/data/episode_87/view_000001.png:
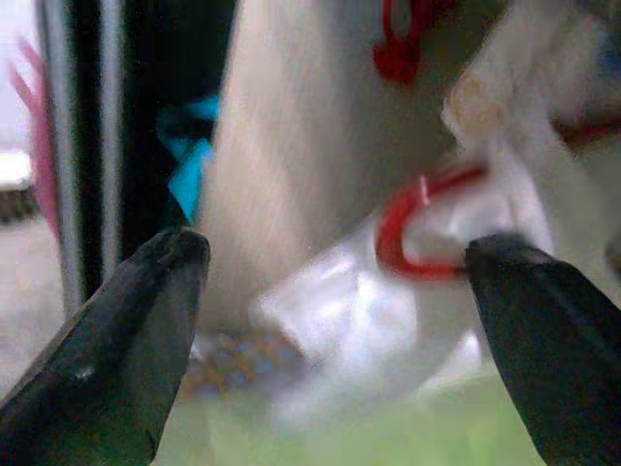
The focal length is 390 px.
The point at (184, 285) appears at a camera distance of 8.2 cm.
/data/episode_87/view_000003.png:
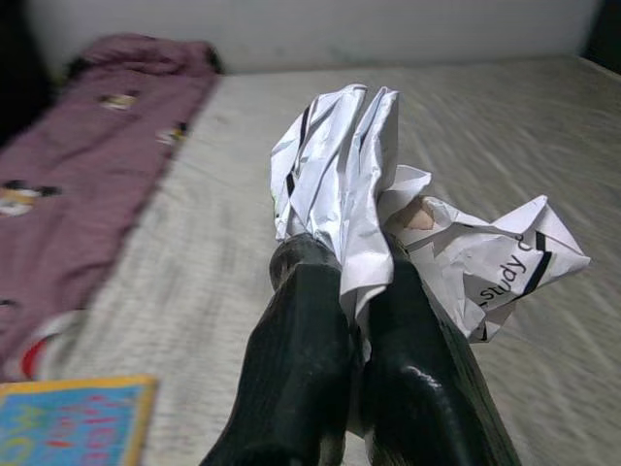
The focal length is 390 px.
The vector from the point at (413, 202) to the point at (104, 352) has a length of 52.8 cm.
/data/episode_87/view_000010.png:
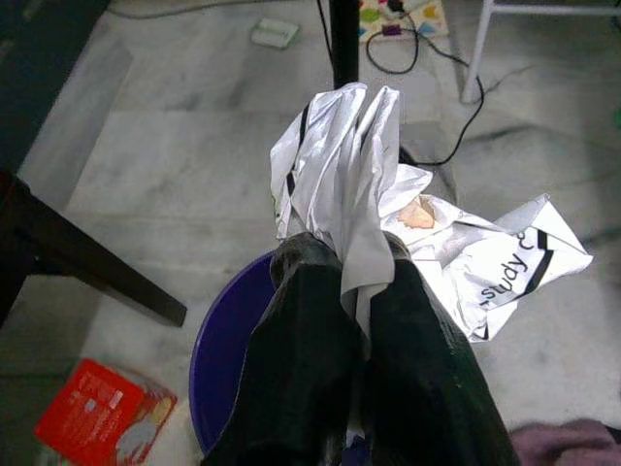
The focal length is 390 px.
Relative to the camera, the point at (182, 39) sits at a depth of 102.6 cm.
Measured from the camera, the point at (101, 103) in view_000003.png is 108.1 cm away.
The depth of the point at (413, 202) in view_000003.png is 11.2 cm.
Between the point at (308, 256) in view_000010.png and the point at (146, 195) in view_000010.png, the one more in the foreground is the point at (308, 256) in view_000010.png.
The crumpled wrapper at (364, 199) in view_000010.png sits 8.2 cm from the camera.
